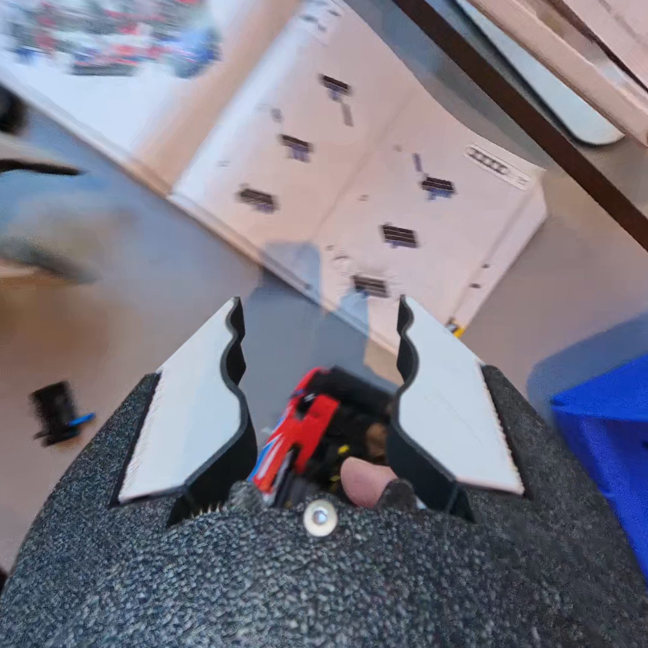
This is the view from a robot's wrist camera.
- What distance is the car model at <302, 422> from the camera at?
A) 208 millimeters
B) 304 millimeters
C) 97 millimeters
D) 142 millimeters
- A
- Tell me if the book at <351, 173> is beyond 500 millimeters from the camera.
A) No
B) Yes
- A
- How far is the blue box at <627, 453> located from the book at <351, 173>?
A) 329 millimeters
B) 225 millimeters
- A
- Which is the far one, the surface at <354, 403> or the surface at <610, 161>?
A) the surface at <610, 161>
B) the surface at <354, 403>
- A
